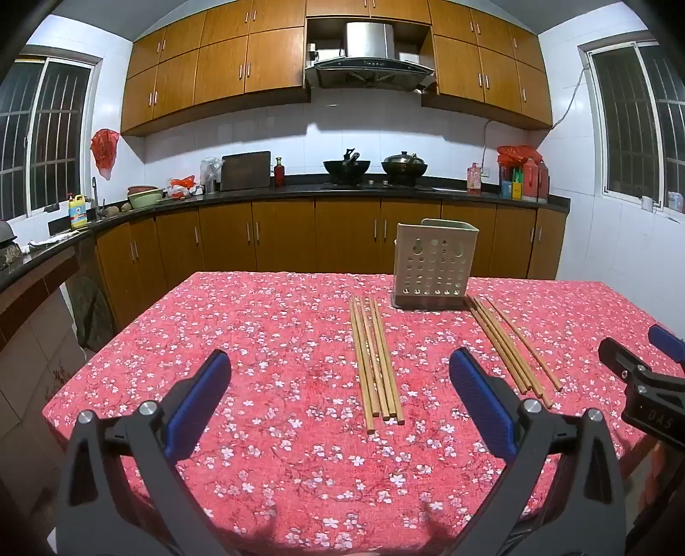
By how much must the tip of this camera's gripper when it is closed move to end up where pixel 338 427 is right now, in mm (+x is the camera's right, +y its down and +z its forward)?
(-2, 103, 87)

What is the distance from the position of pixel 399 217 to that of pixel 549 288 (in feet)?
3.544

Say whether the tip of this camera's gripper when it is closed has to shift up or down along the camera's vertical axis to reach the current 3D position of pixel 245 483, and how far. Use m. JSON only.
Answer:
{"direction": "down", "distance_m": 0.130}

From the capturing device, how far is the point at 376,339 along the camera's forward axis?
0.344 meters

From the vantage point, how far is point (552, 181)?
1566 millimetres

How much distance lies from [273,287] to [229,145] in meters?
1.887

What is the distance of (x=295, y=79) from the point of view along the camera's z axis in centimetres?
133.9

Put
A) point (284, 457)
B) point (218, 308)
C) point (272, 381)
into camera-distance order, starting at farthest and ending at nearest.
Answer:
point (218, 308) → point (272, 381) → point (284, 457)

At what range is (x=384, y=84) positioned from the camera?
1560mm

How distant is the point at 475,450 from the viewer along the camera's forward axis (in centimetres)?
17.9

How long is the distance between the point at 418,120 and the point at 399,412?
2.149 meters

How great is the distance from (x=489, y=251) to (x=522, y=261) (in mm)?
332

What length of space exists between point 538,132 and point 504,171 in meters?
0.590

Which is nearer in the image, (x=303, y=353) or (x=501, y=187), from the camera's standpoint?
(x=303, y=353)

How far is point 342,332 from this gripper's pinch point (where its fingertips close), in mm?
247

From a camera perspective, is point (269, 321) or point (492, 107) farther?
point (492, 107)

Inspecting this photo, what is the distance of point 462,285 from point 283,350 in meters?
0.306

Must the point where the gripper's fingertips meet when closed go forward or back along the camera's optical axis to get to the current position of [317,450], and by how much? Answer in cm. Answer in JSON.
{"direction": "forward", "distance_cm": 6.2}

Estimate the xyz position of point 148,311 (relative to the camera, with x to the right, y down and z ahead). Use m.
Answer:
(-0.365, 0.061, 0.398)

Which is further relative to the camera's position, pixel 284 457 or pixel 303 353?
pixel 303 353

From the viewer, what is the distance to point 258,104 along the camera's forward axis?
1.626 meters

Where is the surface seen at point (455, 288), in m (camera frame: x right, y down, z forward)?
(0.193, 0.015, 0.419)

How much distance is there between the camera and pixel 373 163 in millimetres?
1896

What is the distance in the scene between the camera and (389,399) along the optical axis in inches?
9.68

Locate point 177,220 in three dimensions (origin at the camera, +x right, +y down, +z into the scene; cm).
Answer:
(-109.0, -38.9, 148.0)

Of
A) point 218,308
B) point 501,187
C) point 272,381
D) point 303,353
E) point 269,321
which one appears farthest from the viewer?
point 501,187

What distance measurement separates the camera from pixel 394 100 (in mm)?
1711
